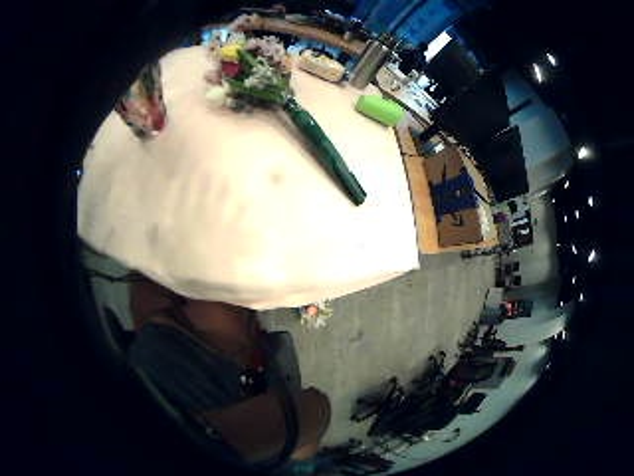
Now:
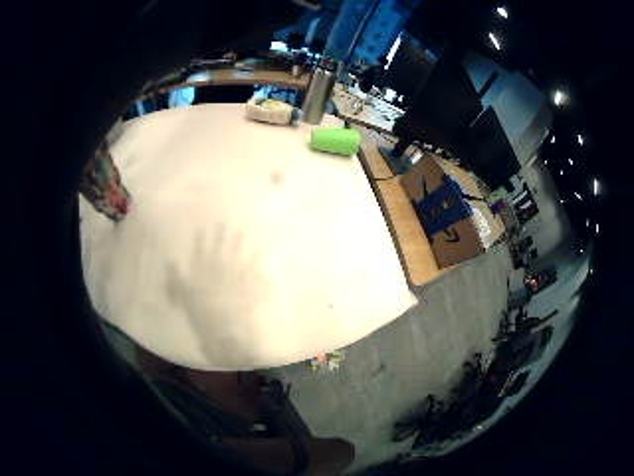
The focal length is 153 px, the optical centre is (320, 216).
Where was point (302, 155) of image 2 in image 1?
[346, 113]
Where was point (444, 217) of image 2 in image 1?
[454, 203]
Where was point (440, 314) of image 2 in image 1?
[420, 300]
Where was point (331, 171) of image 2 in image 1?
[372, 135]
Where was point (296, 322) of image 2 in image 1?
[332, 253]
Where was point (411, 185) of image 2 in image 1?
[432, 168]
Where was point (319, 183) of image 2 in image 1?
[362, 142]
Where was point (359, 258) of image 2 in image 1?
[385, 213]
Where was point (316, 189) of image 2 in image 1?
[358, 146]
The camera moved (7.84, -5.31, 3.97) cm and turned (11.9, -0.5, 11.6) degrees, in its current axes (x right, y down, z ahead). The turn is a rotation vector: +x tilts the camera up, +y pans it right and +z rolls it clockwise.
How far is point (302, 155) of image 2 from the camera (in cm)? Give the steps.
Match in image 1: (346, 113)
Lens distortion: too large to triangulate
Estimated depth ≈ 38.5 cm
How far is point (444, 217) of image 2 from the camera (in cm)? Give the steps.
Match in image 1: (454, 203)
Lens distortion: too large to triangulate
Estimated depth ≈ 36.6 cm
